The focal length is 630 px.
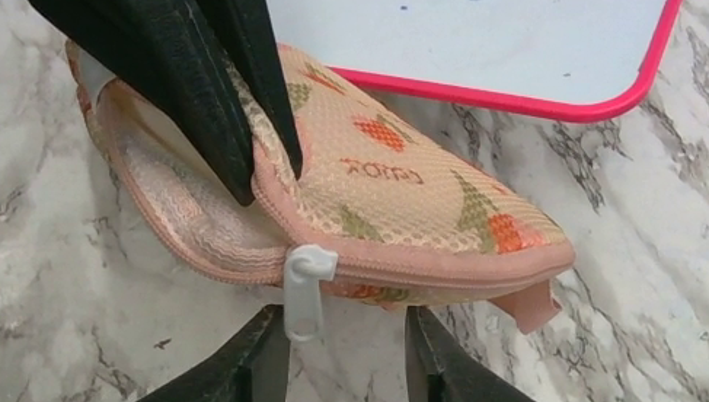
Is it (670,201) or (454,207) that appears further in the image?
(670,201)

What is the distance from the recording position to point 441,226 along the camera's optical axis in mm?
152

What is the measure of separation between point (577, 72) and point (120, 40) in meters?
0.180

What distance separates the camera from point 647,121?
465mm

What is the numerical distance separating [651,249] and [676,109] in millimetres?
130

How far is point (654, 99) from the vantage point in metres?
0.477

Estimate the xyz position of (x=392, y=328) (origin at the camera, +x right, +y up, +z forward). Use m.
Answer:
(0.021, -0.071, 0.349)

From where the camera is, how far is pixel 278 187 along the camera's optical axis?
0.132m

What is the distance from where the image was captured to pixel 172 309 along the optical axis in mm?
331

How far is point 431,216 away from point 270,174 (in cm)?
4.4

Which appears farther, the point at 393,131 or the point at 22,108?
the point at 22,108

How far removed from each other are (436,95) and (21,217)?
22.9 centimetres

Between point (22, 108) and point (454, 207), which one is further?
point (22, 108)

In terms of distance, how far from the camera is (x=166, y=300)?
33.3 centimetres

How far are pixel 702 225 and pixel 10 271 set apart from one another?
1.415ft

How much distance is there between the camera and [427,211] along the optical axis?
156 mm

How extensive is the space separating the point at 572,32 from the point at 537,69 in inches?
1.02

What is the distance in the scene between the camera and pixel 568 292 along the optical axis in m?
0.383

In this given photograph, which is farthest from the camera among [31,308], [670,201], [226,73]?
[670,201]

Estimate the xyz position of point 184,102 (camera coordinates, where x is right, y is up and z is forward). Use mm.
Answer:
(-34, 19, 129)

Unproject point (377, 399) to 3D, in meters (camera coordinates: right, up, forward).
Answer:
(0.012, -0.106, 0.329)

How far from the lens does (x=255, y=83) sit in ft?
0.433

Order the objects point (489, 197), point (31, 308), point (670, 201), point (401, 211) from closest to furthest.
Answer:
1. point (401, 211)
2. point (489, 197)
3. point (31, 308)
4. point (670, 201)
